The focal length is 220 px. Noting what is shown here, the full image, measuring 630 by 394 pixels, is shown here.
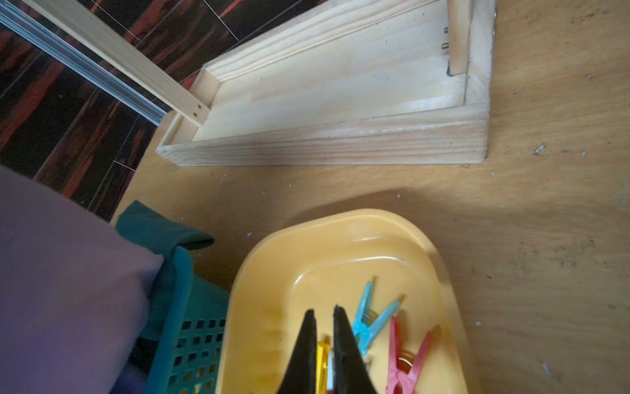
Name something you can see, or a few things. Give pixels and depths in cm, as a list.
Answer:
- red-pink pin (406, 362): 15.1 cm
- blue pin (366, 333): 16.8 cm
- yellow pin (322, 355): 7.0 cm
- yellow tray (341, 235): 17.7 cm

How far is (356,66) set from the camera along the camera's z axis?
30.7 centimetres

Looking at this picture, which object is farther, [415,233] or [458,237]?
[458,237]

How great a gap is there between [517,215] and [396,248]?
0.089m

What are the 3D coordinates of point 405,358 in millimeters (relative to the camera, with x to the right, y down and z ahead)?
(60, 106, 154)

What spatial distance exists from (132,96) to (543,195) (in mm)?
986

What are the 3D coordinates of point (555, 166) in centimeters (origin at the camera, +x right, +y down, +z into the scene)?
(17.3, -2.0, 16.1)

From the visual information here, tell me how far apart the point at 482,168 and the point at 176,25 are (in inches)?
25.94

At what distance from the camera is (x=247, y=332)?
0.181 metres

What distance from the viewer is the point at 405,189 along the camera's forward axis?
0.212 metres

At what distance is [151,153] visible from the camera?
2.096 ft

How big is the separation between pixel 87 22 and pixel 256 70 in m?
0.267

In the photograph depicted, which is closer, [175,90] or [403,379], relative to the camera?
[403,379]

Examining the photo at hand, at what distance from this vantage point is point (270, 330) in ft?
0.655

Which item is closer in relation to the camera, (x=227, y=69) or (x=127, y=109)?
(x=227, y=69)

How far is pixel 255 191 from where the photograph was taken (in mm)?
325

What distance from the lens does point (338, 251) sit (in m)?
0.198

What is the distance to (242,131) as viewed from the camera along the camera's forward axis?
40.1 cm
